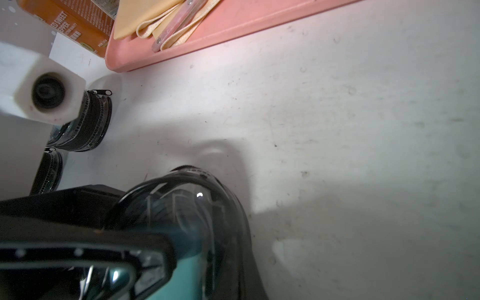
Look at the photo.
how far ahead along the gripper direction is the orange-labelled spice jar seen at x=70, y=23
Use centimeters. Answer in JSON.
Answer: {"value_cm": 17.2}
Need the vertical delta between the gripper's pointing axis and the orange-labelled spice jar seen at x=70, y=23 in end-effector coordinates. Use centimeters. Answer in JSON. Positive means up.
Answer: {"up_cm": 12.2}
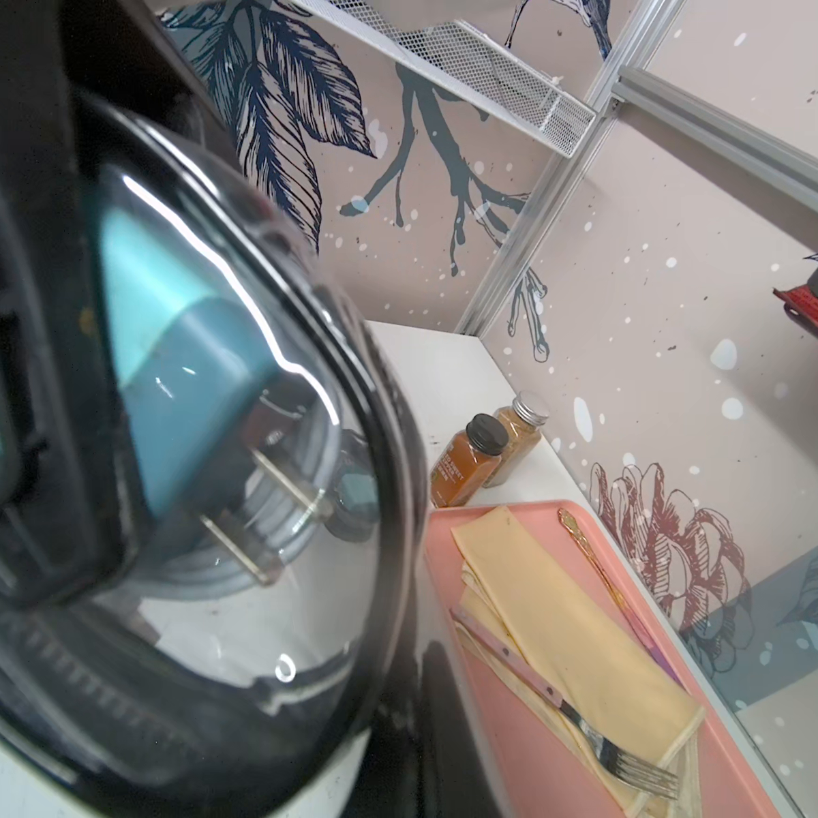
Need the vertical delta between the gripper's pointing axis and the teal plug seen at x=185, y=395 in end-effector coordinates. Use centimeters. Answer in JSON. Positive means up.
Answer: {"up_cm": 6.2}
